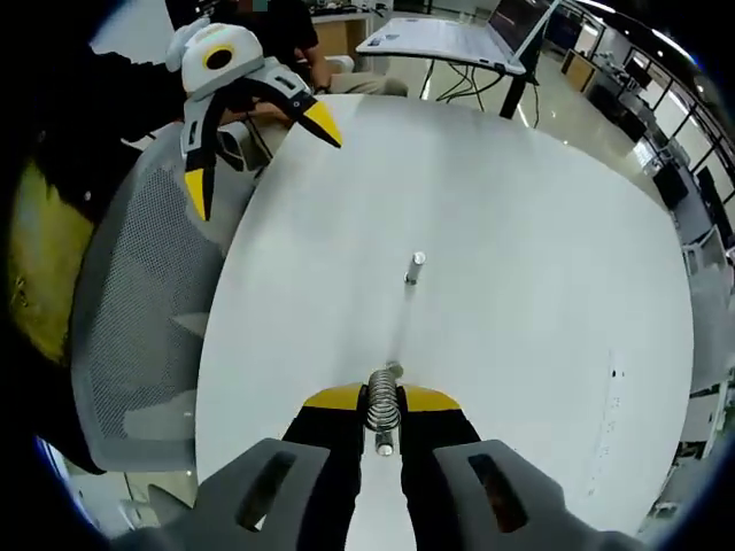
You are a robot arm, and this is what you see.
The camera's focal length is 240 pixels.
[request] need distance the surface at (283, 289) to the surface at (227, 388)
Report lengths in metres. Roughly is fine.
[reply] About 0.14 m, straight-line.
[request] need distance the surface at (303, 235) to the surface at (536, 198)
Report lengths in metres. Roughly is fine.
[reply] About 0.35 m, straight-line.
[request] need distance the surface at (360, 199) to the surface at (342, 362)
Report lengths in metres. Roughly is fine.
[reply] About 0.20 m, straight-line.
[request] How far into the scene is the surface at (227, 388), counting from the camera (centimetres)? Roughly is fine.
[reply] Its depth is about 22 cm.
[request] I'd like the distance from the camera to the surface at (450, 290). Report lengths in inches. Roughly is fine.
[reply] Close to 10 in.
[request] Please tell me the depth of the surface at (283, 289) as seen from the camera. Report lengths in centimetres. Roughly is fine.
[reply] Around 26 cm.
